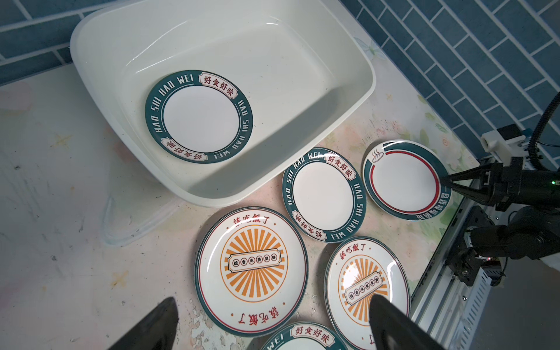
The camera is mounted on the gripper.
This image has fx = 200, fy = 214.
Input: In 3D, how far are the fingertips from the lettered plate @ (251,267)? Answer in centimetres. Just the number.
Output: 23.9
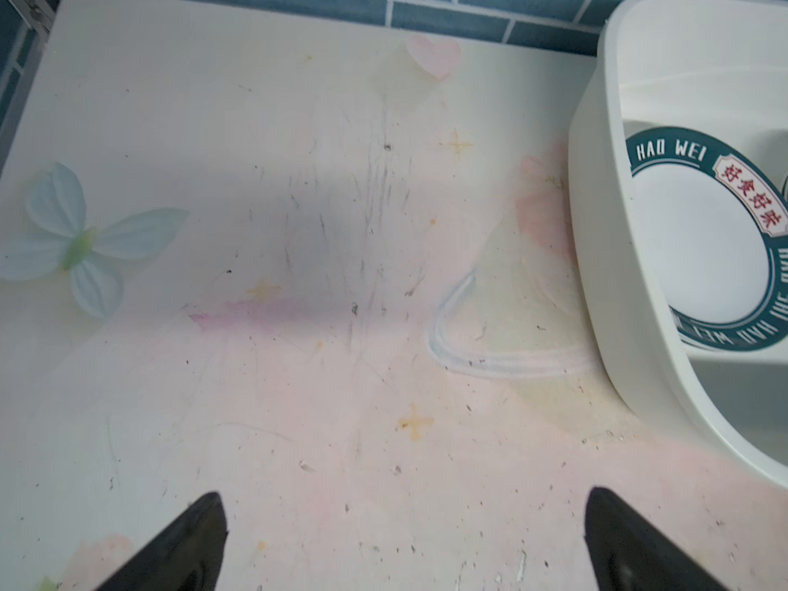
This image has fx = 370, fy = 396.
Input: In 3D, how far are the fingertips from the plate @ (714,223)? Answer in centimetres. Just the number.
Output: 34.6
